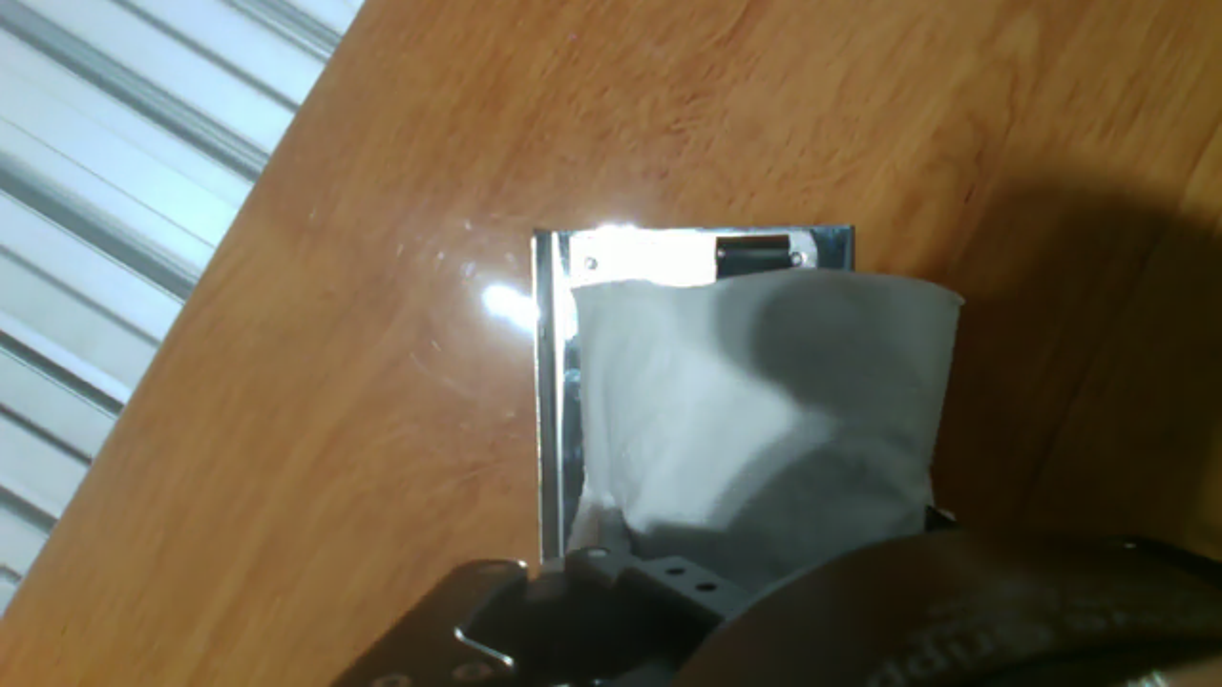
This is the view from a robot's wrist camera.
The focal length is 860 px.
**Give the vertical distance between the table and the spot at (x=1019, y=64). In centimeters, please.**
0.0 centimetres

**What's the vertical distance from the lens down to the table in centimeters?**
28.3 centimetres

